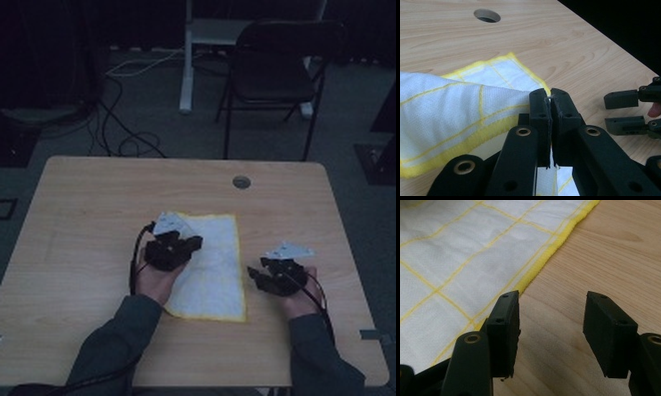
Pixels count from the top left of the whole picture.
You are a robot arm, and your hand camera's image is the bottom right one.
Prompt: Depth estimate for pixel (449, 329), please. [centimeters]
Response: 12.1 centimeters

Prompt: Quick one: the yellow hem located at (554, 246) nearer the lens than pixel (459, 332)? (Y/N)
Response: N

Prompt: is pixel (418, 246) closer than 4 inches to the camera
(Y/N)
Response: N

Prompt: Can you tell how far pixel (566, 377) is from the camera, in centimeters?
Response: 10.6 centimeters

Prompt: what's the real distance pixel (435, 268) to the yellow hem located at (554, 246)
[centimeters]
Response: 9.2 centimeters

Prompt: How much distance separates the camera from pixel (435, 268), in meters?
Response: 0.143 meters

